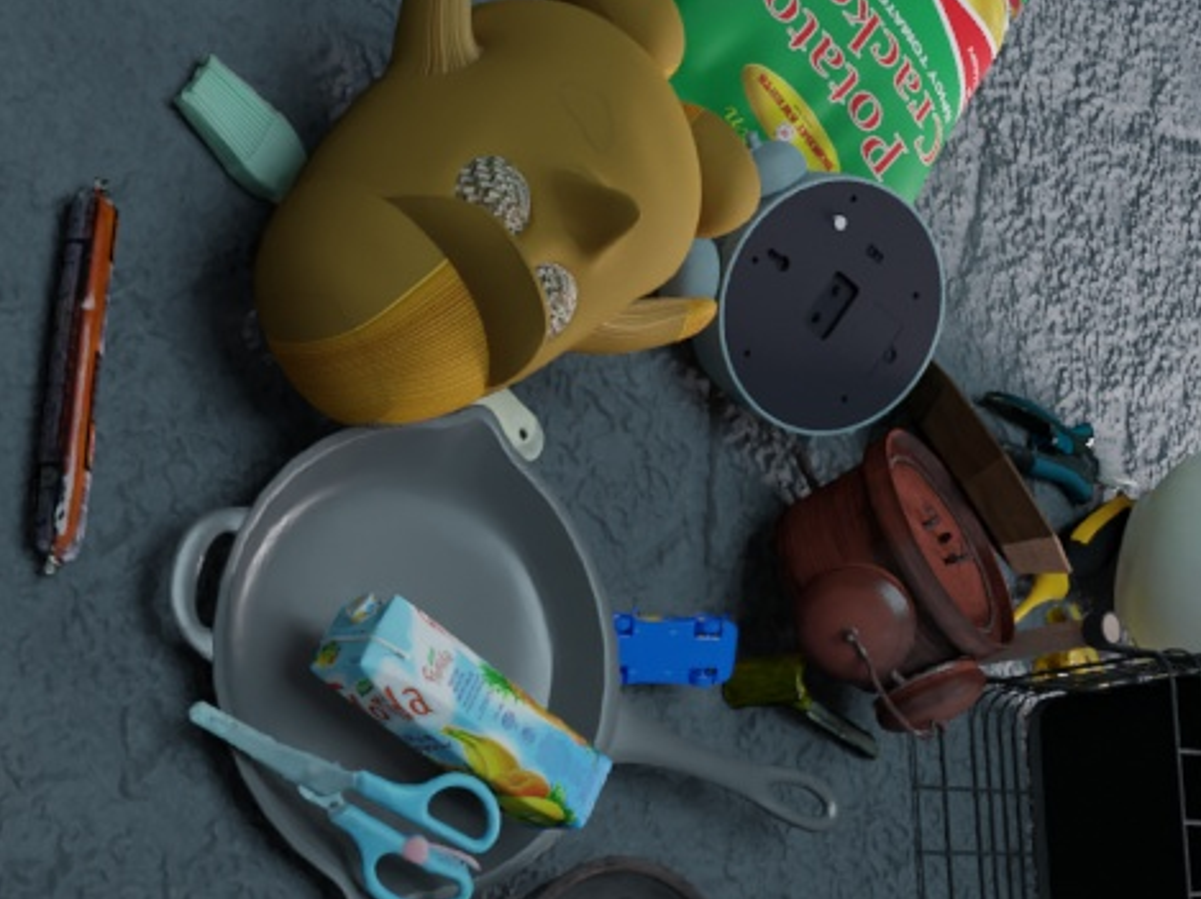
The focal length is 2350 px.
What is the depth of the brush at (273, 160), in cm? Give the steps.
Edges: (186, 78), (544, 439)
Real size across the view ≈ 21.2 cm
Apparent size = √((544 − 186)² + (439 − 78)²) = 508 px
Depth = focal length × real size / apparent size = 2350 × 21.2 / 508 = 98.1 cm
